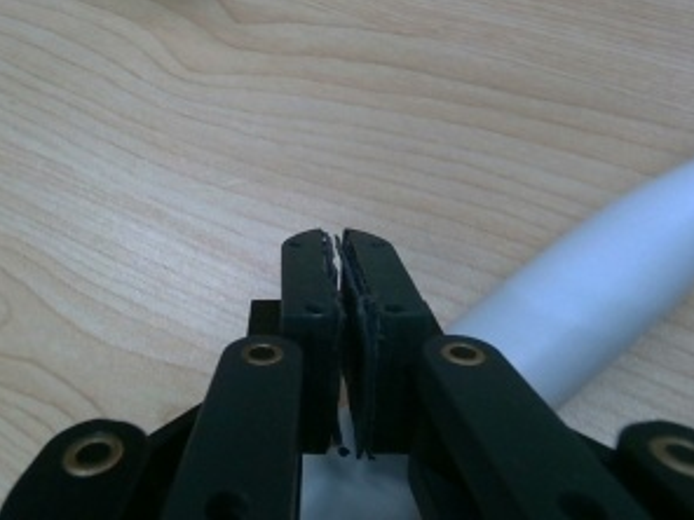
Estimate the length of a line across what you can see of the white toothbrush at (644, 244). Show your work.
Physical size ≈ 2.4 cm
Endpoints: (612, 205), (683, 292)
Apparent size = √((683 − 612)² + (292 − 205)²) = 112 px
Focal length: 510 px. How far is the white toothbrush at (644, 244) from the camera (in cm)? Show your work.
Distance = focal length × physical size ÷ apparent size = 510 × 2.4 ÷ 112 = 10.9 cm
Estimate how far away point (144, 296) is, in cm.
13.2
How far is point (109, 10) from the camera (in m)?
0.184
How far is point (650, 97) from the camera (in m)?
0.136
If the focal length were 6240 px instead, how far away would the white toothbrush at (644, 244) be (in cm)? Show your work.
Distance = focal length × physical size ÷ apparent size = 6240 × 2.4 ÷ 112 = 133.7 cm
